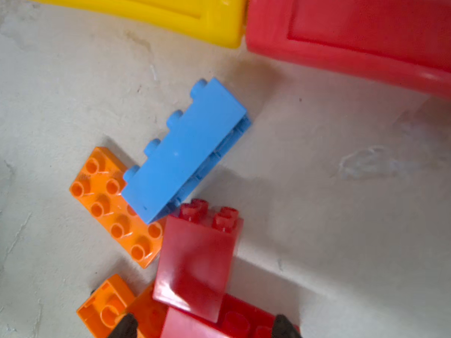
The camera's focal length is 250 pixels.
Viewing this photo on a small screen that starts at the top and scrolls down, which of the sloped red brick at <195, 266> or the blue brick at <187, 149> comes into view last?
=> The sloped red brick
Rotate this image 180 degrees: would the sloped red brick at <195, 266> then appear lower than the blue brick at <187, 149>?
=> No
